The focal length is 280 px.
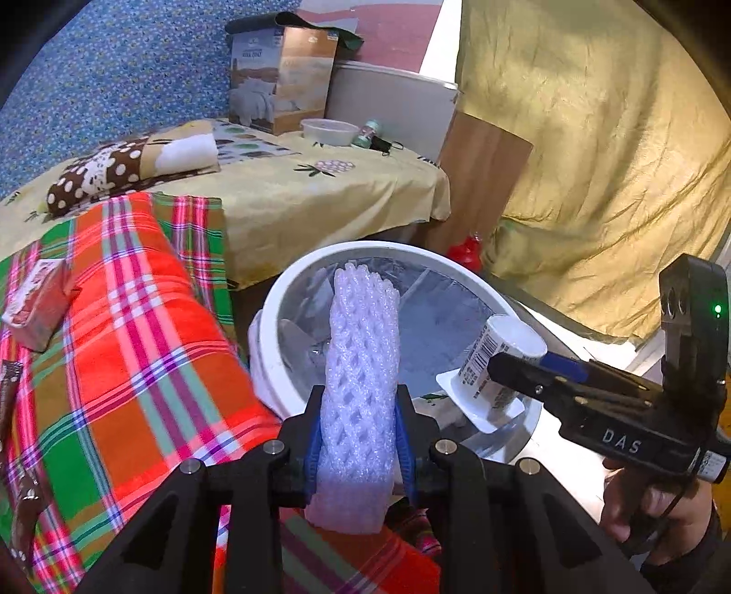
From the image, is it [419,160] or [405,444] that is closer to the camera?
[405,444]

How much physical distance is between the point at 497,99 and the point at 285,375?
108.0cm

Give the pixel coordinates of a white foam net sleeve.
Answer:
(361, 379)

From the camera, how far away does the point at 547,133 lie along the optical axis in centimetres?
62.9

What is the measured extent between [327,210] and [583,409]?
62.5 centimetres

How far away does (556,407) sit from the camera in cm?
10.9

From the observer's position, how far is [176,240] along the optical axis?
0.34m

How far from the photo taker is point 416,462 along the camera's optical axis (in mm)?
72

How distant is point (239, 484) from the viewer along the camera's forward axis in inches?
2.29

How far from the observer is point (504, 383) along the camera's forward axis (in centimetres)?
14.9

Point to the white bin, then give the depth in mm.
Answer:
(274, 315), 191 mm

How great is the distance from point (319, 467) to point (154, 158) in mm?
700

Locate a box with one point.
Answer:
[283, 78]

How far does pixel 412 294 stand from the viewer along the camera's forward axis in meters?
0.33

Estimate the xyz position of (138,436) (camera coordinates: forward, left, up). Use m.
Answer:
(0.108, 0.123, -0.063)

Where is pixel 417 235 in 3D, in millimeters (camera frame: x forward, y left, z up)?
(1106, -224, 351)

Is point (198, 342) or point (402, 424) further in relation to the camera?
point (198, 342)

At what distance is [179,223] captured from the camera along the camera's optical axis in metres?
0.35

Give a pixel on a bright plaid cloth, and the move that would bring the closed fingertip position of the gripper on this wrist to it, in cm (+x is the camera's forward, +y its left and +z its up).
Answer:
(137, 343), offset (1.1, 14.7, 2.0)

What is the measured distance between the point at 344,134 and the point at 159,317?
1.01 metres
